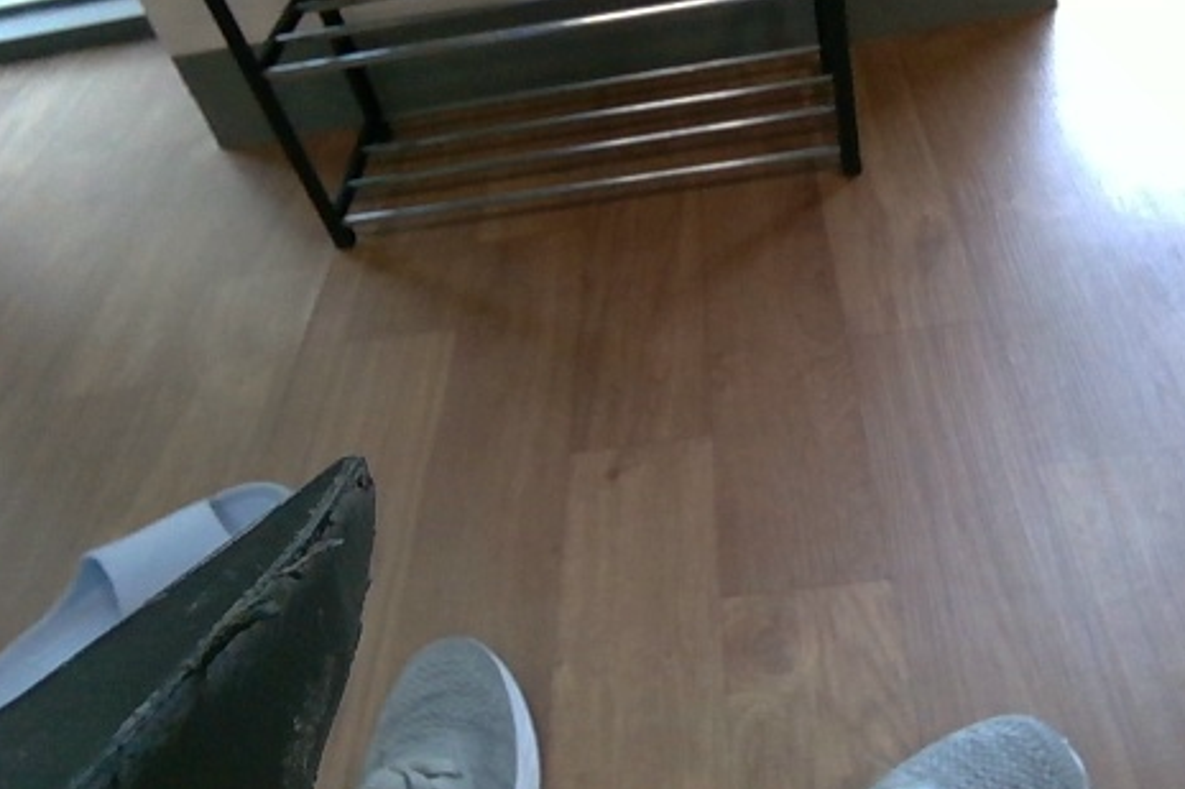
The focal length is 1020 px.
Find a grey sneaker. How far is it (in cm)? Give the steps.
Location: (453, 774)
Edge pixels: (369, 751), (537, 751)
Size in pixels = 537 - 369 = 168 px
Actual size ≈ 9.0 cm
Depth = focal length · actual size / size in pixels = 1020 · 9.0 / 168 = 54.6 cm
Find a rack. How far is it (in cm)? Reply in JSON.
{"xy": [744, 111], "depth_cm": 104.1}
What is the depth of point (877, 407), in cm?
71.9
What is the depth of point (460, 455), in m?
0.75
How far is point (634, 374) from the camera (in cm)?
78.0
